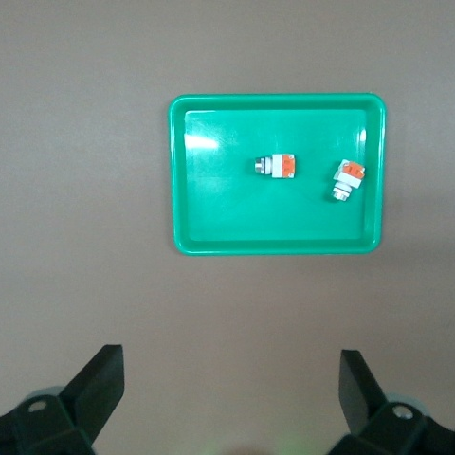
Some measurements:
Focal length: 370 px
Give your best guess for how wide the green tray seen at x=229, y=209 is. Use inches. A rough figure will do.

13

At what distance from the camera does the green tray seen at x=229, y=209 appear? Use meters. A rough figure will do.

0.61

